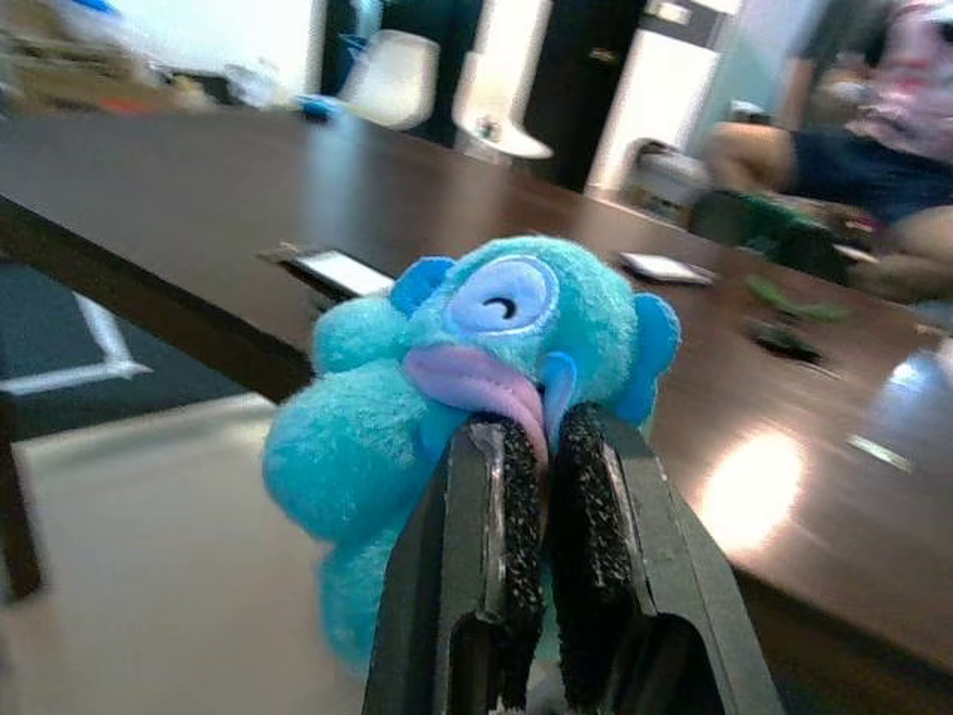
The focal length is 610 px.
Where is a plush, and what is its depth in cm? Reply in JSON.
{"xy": [524, 328], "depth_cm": 10.4}
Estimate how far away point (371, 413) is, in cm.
10.6
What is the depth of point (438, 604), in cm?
6.7
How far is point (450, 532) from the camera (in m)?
0.073
